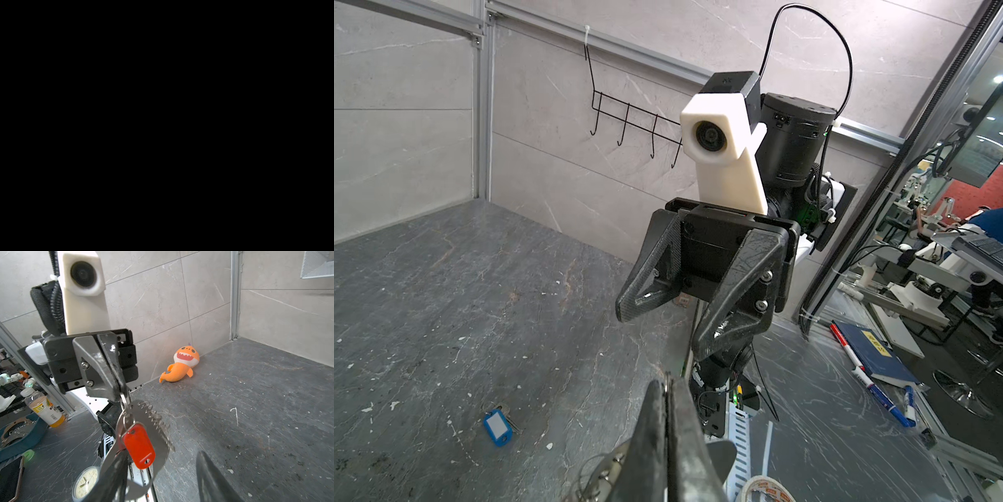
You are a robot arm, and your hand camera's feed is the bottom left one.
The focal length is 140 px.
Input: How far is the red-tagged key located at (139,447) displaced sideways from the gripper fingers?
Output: Left: 1.8 centimetres
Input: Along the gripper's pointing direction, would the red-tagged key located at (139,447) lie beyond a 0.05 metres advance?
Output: No
